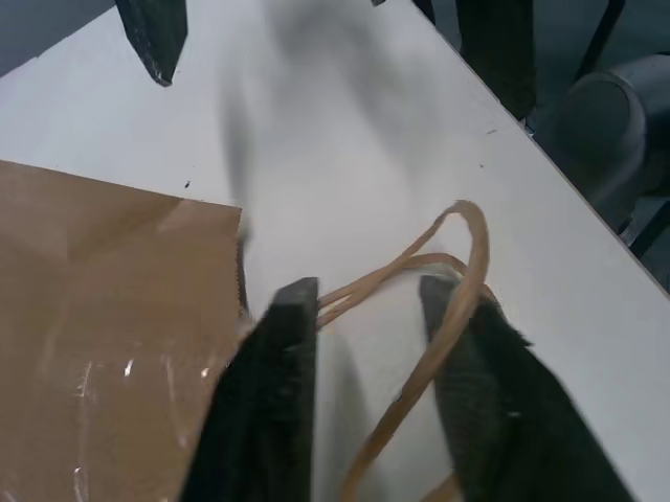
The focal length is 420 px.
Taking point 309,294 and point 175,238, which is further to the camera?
point 175,238

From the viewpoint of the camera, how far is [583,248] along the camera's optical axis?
11.8 centimetres

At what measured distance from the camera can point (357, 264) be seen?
0.143 meters

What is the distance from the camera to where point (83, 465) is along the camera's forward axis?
126 millimetres

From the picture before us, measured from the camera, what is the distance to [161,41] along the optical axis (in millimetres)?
134

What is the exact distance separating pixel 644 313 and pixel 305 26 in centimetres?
24.3

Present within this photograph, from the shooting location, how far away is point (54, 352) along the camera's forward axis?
0.467ft

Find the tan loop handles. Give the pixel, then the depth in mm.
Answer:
(453, 321), 79 mm

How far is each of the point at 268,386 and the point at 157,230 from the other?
120 millimetres

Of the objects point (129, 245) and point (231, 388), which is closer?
point (231, 388)

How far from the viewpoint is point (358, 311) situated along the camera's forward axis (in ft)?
0.436

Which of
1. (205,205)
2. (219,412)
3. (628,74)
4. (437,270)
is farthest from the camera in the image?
(628,74)

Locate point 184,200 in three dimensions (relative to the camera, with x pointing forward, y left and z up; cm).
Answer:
(17.2, 6.1, 2.3)

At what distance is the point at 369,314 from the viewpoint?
5.15 inches

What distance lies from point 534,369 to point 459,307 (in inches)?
0.69

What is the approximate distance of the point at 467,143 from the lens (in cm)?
15.6

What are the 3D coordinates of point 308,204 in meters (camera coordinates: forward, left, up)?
(0.170, 0.010, 0.020)
